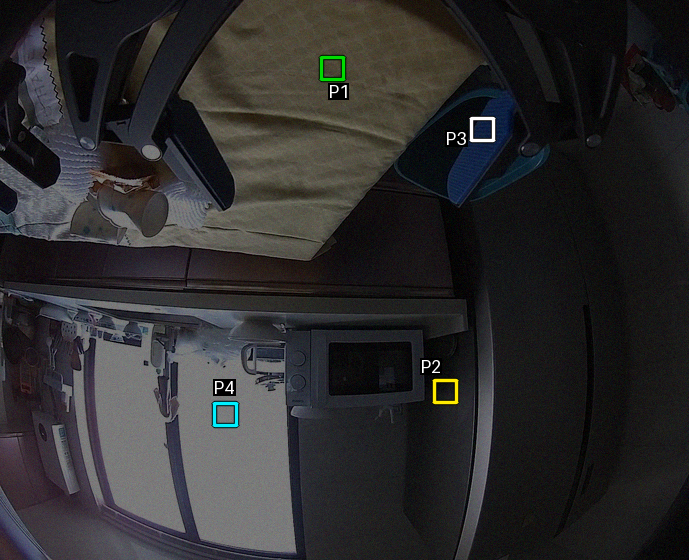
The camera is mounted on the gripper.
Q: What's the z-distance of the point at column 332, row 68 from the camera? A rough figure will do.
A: The distance from the camera to the point at column 332, row 68 is 6 inches.
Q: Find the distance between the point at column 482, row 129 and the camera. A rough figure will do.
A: As far as I can tell, the point at column 482, row 129 is 3 inches from the camera.
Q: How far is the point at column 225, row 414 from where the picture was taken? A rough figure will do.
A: From where the picture was taken, the point at column 225, row 414 is about 45 inches away.
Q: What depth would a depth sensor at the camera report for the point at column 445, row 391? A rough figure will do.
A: From the viewpoint of this photo, the point at column 445, row 391 is 30 inches away.
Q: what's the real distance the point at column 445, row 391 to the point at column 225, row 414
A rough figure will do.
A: Going straight from the point at column 445, row 391 to the point at column 225, row 414 covers 41 inches.
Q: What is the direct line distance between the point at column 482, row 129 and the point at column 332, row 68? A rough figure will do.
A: The straight-line distance between the point at column 482, row 129 and the point at column 332, row 68 is 6 inches.
